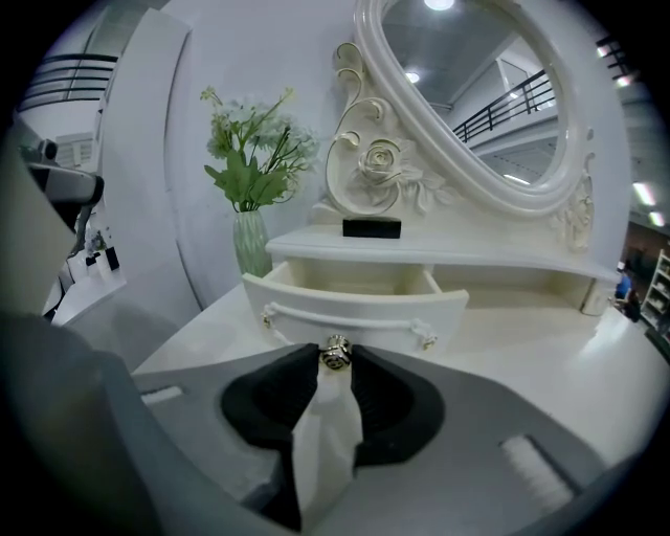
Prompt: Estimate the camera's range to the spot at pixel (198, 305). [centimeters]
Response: 59.5 centimeters

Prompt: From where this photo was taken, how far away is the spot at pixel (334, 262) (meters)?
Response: 0.164 meters

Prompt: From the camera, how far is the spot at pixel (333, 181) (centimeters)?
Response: 23.8 centimeters

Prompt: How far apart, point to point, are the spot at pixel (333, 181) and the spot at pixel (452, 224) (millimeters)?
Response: 212 millimeters

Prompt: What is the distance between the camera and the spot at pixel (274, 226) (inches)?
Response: 13.9 inches

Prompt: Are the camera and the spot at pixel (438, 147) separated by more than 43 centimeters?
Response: no

